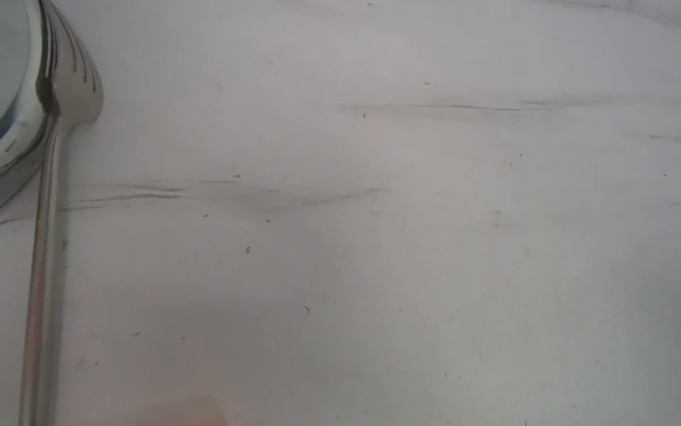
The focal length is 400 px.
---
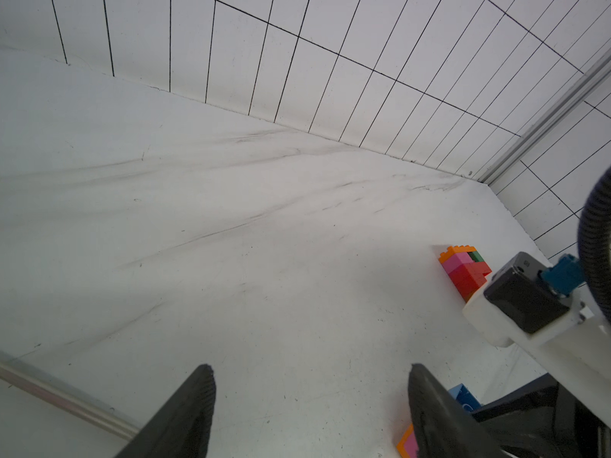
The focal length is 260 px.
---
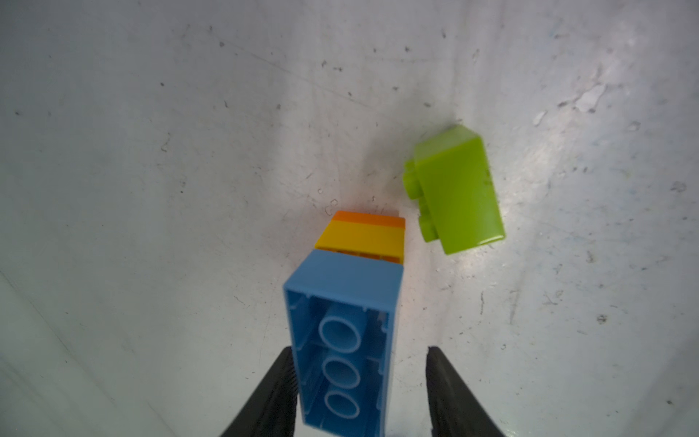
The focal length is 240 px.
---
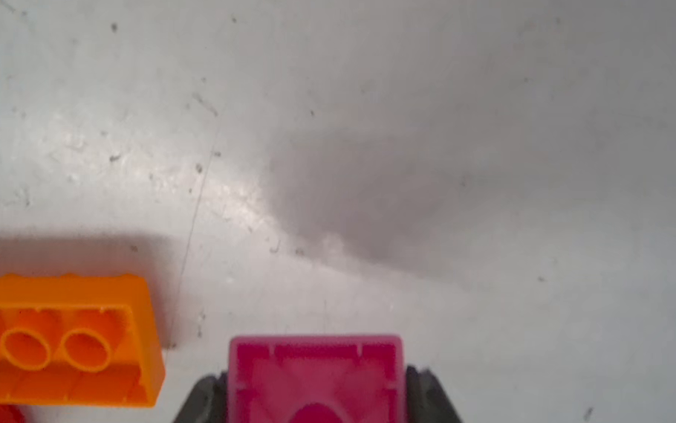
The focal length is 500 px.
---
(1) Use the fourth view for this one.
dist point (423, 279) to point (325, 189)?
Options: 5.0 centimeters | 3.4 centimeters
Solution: 3.4 centimeters
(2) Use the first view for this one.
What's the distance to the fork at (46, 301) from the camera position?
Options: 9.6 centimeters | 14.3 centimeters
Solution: 14.3 centimeters
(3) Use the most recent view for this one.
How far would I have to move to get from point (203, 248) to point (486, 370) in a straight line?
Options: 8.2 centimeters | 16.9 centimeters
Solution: 8.2 centimeters
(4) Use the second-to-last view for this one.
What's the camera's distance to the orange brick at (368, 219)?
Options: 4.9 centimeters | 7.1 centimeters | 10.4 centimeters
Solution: 10.4 centimeters
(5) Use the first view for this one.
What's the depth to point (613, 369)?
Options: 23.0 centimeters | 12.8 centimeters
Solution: 23.0 centimeters
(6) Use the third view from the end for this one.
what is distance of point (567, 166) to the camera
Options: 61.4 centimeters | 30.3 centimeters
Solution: 61.4 centimeters
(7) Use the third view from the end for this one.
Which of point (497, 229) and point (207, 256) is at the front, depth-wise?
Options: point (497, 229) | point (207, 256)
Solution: point (207, 256)
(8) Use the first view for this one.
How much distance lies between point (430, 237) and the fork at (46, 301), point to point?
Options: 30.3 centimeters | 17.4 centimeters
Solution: 17.4 centimeters
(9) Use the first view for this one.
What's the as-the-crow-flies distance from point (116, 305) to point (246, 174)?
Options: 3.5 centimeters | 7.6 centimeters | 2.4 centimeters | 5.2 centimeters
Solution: 7.6 centimeters
